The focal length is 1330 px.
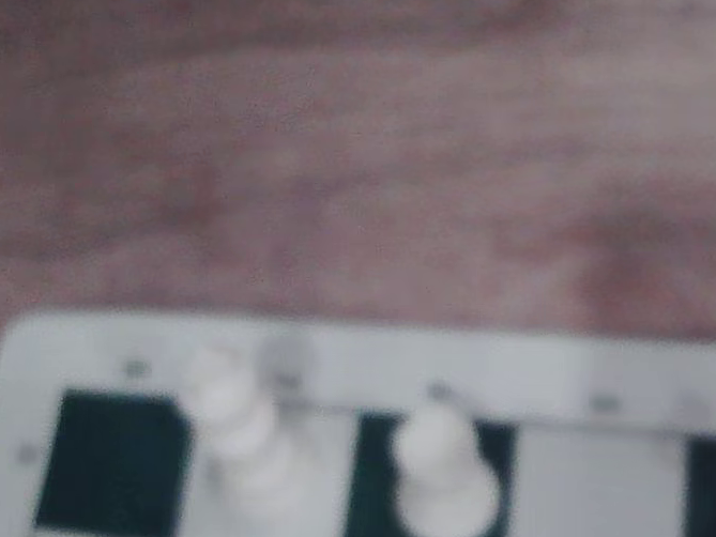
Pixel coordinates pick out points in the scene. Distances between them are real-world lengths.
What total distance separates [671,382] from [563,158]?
0.224ft

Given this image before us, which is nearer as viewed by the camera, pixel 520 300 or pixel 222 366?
pixel 222 366

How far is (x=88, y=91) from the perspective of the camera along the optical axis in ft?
1.213

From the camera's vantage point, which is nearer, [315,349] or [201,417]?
[201,417]

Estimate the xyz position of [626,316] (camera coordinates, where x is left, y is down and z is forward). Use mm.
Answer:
(-64, 11, 311)

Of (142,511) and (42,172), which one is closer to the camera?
(142,511)

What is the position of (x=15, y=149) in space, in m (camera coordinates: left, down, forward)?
(0.099, -0.036, 0.364)

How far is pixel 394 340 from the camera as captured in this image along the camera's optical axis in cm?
31.6

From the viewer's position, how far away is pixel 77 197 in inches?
13.82

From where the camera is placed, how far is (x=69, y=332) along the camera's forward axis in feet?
1.084

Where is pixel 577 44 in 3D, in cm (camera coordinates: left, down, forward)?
(-5.9, -6.2, 35.4)

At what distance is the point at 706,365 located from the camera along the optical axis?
0.989ft

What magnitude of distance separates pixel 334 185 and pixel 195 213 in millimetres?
37

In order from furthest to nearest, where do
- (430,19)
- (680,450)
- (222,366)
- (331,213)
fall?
(430,19)
(331,213)
(680,450)
(222,366)

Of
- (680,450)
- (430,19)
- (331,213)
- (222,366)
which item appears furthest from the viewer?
(430,19)

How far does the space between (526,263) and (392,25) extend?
8.6 cm

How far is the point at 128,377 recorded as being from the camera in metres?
0.321

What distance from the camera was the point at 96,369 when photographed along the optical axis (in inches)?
12.74

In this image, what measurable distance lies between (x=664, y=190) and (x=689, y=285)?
28 mm

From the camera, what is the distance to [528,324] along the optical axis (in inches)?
12.35

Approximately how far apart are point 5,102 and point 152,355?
103 mm

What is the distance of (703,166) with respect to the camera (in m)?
0.329

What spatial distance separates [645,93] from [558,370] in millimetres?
85
